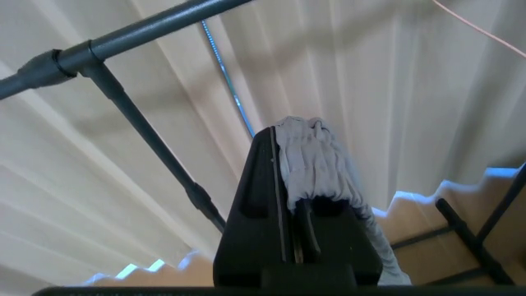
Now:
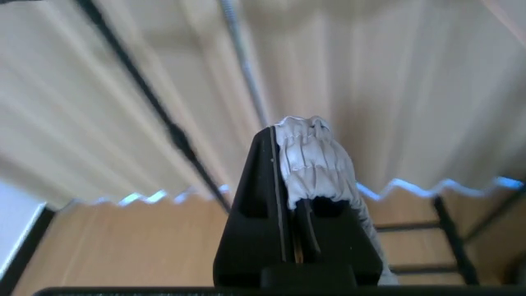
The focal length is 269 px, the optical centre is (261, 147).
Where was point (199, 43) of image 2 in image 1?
[190, 97]
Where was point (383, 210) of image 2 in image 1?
[393, 225]
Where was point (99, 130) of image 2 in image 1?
[87, 207]
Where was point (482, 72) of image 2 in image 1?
[458, 78]
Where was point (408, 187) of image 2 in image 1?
[411, 197]
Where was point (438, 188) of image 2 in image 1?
[439, 192]
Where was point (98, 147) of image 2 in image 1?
[86, 226]
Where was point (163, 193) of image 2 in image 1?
[163, 261]
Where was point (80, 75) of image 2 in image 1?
[63, 152]
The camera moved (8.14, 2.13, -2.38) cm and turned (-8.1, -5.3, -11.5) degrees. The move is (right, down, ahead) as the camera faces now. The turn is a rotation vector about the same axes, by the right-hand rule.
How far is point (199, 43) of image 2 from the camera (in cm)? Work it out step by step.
In image 1: (190, 97)
Lens distortion: small
Without the rotation = (190, 97) rotated by (8.1, 5.3, 11.5) degrees = (229, 47)
Disparity in x = 229 − 199 = 30 px
Pixels from centre = 229 − 261 = -32 px
Depth = (focal length × move right − pixels from centre × move ahead) ÷ disparity = (269 × 8.14 − (-32) × (-2.38)) ÷ 30 = (2189.66 − 76.16) ÷ 30 = 2113.5 ÷ 30 = 70.5 cm
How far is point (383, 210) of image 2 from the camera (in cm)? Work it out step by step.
In image 1: (393, 225)
Lens distortion: small
Without the rotation = (393, 225) rotated by (8.1, 5.3, 11.5) degrees = (405, 215)
Disparity in x = 405 − 383 = 22 px
Pixels from centre = 405 − 261 = 144 px
Depth = (focal length × move right − pixels from centre × move ahead) ÷ disparity = (269 × 8.14 − 144 × (-2.38)) ÷ 22 = (2189.66 − (-342.72)) ÷ 22 = 2532.38 ÷ 22 = 115.1 cm
